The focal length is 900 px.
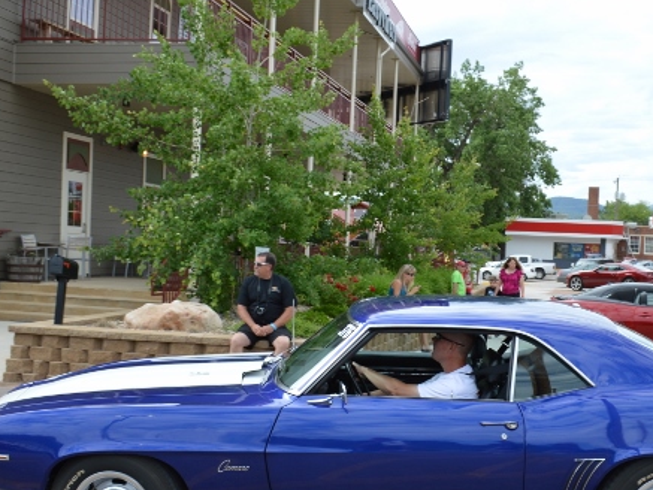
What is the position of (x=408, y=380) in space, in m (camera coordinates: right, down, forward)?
(0.52, 0.86, 5.69)

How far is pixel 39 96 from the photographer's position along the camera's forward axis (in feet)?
56.9

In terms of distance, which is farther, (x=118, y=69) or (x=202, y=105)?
(x=118, y=69)

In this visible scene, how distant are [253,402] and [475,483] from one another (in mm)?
1211

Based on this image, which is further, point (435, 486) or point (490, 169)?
point (490, 169)

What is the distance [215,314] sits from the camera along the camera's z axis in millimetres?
11359

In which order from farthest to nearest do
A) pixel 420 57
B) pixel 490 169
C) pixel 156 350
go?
1. pixel 490 169
2. pixel 420 57
3. pixel 156 350

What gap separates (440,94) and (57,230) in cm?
2047

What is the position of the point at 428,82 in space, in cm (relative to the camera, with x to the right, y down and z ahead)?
(399, -634, 3544)

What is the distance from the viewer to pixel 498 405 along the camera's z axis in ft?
15.0

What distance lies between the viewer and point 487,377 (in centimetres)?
491

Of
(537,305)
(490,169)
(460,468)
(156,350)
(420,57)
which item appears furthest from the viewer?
(490,169)

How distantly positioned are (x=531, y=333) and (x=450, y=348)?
1.57 ft

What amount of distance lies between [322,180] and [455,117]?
3999 centimetres

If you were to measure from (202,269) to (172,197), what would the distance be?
1.47m

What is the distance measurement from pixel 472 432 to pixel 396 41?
85.2 feet

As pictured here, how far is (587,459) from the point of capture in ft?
14.6

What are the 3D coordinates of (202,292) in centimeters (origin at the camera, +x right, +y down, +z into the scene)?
(-162, 62, 1202)

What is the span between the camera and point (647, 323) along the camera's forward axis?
45.4ft

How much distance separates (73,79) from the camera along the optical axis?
1612 centimetres

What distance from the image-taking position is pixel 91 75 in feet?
52.9

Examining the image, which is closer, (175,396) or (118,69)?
(175,396)

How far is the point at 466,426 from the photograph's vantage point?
449cm
